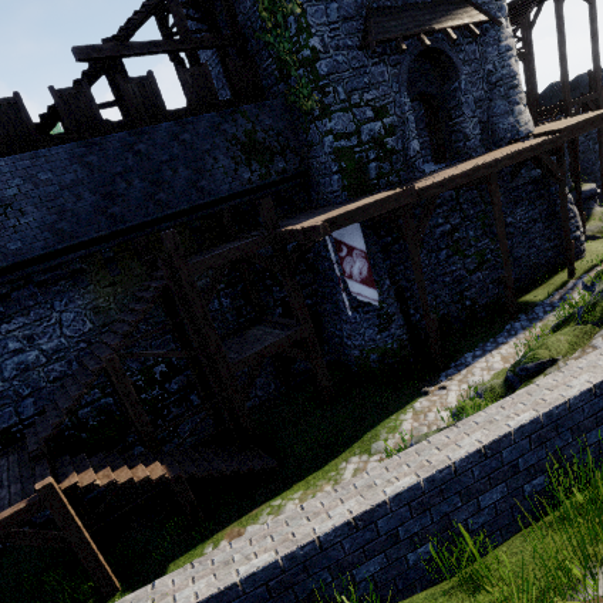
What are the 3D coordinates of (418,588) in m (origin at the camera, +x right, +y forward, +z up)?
(1.22, 4.39, -2.98)

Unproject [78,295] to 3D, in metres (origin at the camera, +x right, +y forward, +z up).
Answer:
(-6.77, 14.41, 0.11)

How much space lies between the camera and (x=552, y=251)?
20.3 metres

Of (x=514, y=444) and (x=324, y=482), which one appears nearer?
(x=514, y=444)

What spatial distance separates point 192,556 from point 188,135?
40.9 feet

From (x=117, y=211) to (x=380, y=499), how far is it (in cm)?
1294

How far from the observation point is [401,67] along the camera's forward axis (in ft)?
55.6

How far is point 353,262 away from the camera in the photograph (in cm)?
1365

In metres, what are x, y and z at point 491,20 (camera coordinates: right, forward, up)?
(7.20, 17.89, 10.43)

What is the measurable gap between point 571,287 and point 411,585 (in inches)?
667

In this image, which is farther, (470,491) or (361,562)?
(470,491)

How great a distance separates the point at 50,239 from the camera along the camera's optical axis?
44.4 ft

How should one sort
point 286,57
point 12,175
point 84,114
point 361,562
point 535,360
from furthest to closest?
point 286,57, point 84,114, point 12,175, point 535,360, point 361,562

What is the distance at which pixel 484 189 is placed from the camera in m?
19.0

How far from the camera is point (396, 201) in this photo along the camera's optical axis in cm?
1368

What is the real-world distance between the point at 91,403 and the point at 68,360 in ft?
5.06

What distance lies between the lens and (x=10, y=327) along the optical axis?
13.5 m

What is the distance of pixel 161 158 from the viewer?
15.1 m

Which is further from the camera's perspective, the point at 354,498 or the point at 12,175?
the point at 12,175

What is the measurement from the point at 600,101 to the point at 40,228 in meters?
29.3

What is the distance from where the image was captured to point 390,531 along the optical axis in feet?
13.6

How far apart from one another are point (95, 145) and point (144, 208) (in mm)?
2081

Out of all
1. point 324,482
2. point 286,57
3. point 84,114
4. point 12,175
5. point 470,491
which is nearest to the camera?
point 470,491
